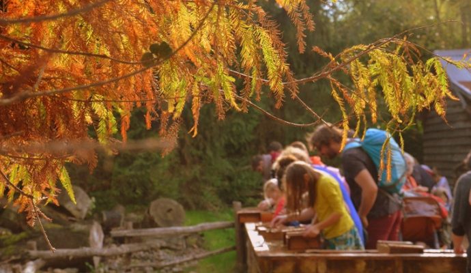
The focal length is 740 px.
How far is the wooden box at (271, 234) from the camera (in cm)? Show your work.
Endpoints: (256, 229), (283, 235)
True size ≈ 23.9 cm
Apparent size = √((283 − 256)² + (235 − 229)²) = 28 px
Distance = focal length × true size ÷ apparent size = 740 × 23.9 ÷ 28 = 631.6 cm
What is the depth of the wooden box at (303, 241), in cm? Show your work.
Endpoints: (285, 241), (321, 241)
True size ≈ 27.2 cm
Apparent size = 321 − 285 = 36 px
Distance = focal length × true size ÷ apparent size = 740 × 27.2 ÷ 36 = 559.1 cm
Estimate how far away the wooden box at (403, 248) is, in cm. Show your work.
Endpoints: (376, 246), (424, 248)
True size ≈ 32.7 cm
Apparent size = √((424 − 376)² + (248 − 246)²) = 48 px
Distance = focal length × true size ÷ apparent size = 740 × 32.7 ÷ 48 = 504.1 cm
